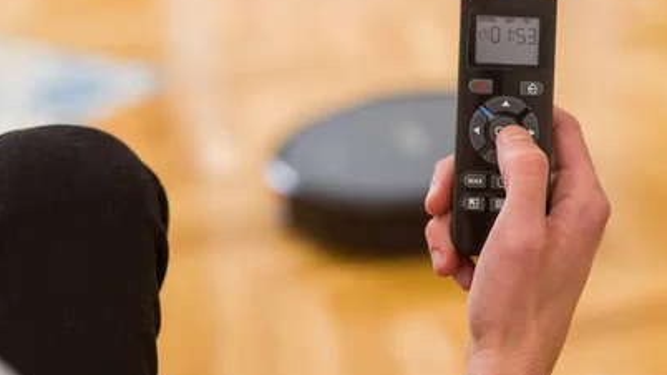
Measured from the camera, the robot vacuum cleaner at (365, 173) is 8.3 ft away.
The distance from the camera to the spot at (277, 276) is 8.1 ft.
The spot at (218, 287) is at a depth of 8.0 ft.
From where the picture was taken, the spot at (55, 47) is about 10.7 ft away.
